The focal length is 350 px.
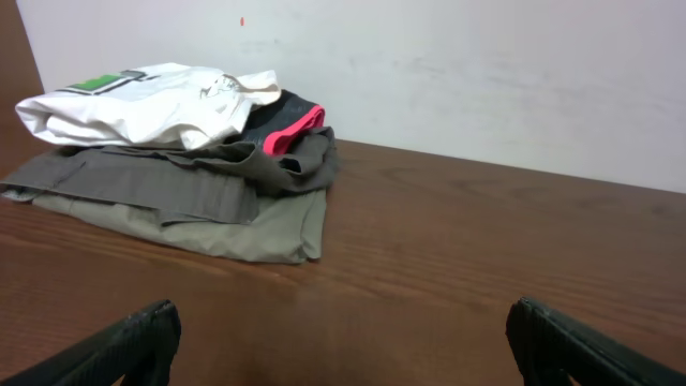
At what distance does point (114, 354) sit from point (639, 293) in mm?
477

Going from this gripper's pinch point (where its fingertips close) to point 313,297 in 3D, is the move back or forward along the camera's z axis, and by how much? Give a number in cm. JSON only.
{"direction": "forward", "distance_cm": 21.3}

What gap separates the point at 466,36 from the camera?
53.4 centimetres

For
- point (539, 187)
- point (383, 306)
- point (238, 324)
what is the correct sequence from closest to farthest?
point (238, 324) → point (383, 306) → point (539, 187)

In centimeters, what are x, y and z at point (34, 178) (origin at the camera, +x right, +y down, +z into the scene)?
(-30.6, -1.5, 33.9)

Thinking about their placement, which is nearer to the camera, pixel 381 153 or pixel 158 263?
pixel 158 263

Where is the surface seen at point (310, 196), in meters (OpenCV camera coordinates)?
(-0.040, 0.004, 0.394)

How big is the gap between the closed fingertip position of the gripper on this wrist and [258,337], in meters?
0.200

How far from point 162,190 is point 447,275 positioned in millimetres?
292

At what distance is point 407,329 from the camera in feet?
0.961

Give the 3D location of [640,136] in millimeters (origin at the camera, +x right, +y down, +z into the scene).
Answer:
(512, -99, 597)

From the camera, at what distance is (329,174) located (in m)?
0.451

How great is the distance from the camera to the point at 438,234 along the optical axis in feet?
1.356

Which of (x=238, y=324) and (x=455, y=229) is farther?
(x=455, y=229)

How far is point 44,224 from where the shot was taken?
0.338 metres

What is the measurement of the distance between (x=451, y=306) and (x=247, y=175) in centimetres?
23.0

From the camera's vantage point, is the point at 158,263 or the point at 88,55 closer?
the point at 158,263

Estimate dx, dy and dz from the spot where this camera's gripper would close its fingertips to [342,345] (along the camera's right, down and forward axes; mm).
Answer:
(-2, 86, 177)

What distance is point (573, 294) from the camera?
1.169 ft

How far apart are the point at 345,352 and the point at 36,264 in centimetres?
27.5

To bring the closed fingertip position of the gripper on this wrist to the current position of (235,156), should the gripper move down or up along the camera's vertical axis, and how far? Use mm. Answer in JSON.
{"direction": "up", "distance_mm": 70}

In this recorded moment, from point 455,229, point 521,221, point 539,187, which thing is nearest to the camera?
point 455,229

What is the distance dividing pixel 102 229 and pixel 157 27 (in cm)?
37.0

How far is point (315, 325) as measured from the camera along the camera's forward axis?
0.931 ft

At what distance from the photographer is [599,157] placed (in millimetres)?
622

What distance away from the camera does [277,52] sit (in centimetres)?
56.2

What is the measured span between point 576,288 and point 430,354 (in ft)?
0.651
